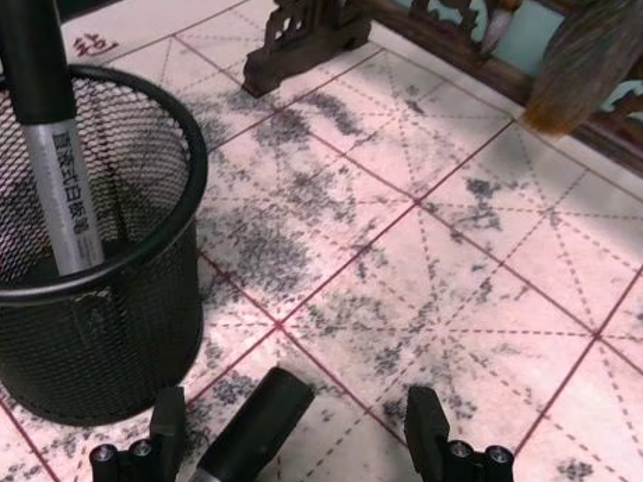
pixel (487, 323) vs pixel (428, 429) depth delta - 9.7 cm
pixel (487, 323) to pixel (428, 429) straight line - 10.8 cm
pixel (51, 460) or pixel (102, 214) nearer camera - pixel (51, 460)
